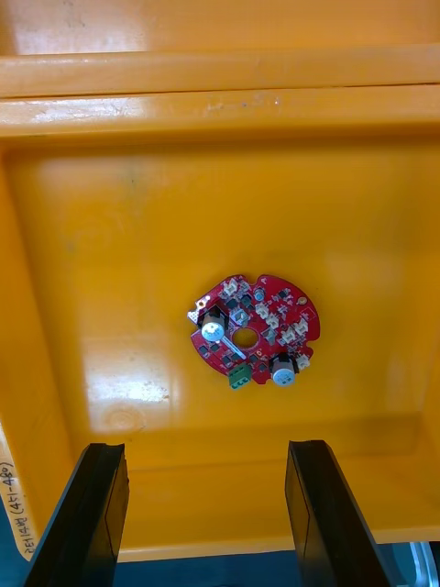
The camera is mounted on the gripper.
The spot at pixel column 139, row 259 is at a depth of 24cm.
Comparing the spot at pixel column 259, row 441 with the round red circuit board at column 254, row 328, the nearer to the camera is the round red circuit board at column 254, row 328.
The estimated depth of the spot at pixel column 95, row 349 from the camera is 27cm.
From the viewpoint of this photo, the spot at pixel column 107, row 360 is 27cm away.
